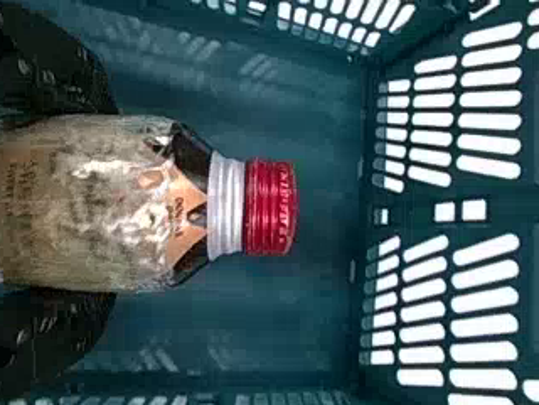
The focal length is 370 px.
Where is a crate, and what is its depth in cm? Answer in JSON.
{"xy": [389, 91], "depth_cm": 30.9}
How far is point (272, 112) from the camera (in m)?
0.31
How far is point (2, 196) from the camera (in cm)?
13.3
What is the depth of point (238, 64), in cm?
30.1
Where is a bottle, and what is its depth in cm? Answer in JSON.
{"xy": [100, 205], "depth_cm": 13.2}
